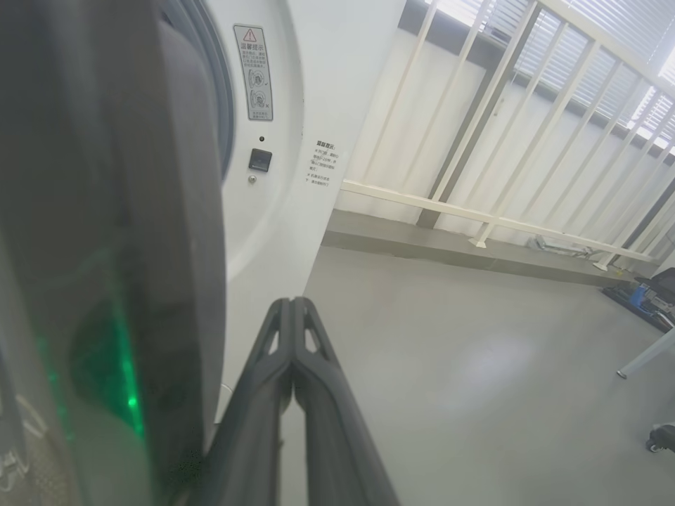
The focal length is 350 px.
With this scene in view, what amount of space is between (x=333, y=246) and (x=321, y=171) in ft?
3.20

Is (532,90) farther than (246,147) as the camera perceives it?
Yes

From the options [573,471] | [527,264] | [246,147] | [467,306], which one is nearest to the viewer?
[246,147]

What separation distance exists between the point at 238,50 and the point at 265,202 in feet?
0.49

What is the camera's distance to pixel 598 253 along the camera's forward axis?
1847 mm

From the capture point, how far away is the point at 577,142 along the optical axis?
1.46m

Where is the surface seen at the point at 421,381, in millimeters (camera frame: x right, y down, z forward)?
(196, 305, 847)

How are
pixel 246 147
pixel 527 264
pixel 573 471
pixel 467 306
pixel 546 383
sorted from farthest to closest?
pixel 527 264 → pixel 467 306 → pixel 546 383 → pixel 573 471 → pixel 246 147

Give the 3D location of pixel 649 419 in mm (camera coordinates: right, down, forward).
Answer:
(861, 462, 1016)

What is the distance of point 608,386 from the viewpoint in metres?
1.11

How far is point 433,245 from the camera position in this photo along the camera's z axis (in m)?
1.53

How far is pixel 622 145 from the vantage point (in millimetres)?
1531

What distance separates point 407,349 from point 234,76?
31.73 inches

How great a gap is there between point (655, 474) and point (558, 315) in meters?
0.68

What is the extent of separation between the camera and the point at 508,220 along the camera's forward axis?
5.248 feet

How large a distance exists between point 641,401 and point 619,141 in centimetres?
103.2

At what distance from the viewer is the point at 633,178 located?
5.410 feet

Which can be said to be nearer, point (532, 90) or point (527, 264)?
point (532, 90)

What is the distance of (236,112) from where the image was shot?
1.048ft

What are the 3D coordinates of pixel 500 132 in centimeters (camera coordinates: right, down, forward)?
(62.3, -46.1, 137.9)

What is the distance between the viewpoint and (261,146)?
1.130ft

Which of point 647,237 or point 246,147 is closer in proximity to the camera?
point 246,147

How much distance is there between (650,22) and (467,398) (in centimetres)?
161.3
